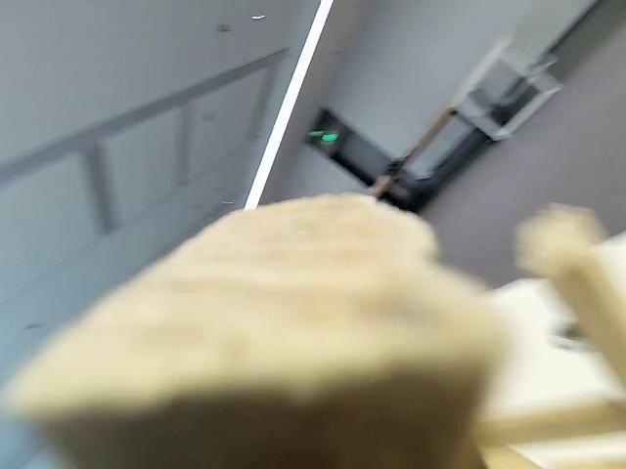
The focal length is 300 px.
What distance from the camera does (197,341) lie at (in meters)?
0.075

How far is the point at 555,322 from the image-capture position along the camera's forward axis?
1.358 feet

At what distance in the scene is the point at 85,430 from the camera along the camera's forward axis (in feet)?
0.216

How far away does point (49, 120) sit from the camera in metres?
1.388

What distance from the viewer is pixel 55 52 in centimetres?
123.0

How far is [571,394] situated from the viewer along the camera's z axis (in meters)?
0.329

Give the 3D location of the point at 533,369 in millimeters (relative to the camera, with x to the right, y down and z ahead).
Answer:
(297, 151, 394)

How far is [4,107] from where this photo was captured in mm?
1200

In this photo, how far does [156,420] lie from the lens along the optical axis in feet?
0.220

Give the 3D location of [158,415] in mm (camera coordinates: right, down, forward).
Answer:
(-34, 36, 67)

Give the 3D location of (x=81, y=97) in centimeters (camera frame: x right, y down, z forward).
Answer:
(-111.9, -77.9, 144.3)

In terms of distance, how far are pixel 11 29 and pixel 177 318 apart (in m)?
1.697

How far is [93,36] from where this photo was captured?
4.310 ft
